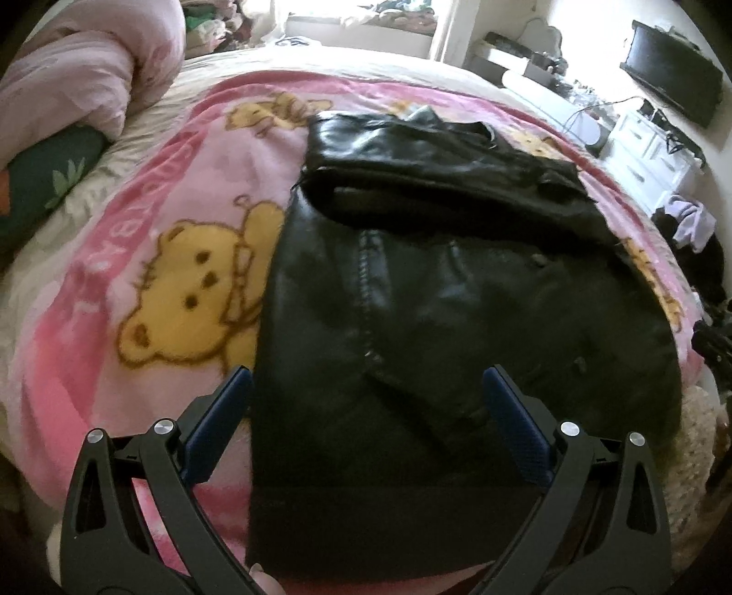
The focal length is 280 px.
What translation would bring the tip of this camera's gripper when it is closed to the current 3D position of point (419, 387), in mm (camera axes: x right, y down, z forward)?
(30, 17, 16)

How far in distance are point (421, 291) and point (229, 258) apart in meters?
0.145

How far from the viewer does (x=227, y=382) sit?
0.304 feet

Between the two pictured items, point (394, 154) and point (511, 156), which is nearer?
point (394, 154)

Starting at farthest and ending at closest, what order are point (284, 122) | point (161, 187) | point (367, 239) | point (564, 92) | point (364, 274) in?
point (564, 92) > point (284, 122) > point (161, 187) > point (367, 239) > point (364, 274)

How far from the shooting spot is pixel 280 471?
0.107 m

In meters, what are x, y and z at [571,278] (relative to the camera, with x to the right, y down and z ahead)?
(0.212, -0.015, 0.234)

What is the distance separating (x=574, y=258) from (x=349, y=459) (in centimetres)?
31.3

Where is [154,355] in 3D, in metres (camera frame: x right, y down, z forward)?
(-0.133, 0.040, 0.139)

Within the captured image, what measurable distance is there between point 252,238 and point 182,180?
0.536 feet

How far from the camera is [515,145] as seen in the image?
460mm

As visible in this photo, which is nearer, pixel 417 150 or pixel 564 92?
pixel 417 150

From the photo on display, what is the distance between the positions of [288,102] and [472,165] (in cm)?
35.8

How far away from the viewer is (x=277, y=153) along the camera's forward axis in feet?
1.008

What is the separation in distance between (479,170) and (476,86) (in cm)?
104.4

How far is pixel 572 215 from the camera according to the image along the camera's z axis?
10.50 inches

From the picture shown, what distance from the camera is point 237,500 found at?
0.105 meters

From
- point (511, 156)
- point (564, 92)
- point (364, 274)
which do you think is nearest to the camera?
point (364, 274)

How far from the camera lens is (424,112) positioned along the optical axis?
382mm

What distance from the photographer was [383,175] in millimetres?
234

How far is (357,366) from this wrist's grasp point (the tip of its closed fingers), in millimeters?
18

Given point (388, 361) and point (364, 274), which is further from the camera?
point (364, 274)

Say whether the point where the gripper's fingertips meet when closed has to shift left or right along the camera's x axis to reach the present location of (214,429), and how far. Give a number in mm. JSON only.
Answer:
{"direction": "left", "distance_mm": 49}

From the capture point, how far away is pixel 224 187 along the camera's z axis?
258 millimetres

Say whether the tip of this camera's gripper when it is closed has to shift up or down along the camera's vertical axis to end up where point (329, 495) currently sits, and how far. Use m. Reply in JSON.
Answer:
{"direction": "down", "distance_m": 0.059}

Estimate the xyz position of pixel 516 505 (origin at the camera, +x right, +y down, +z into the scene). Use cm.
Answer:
(8.5, 12.0, 10.8)

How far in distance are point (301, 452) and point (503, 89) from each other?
265.2 cm
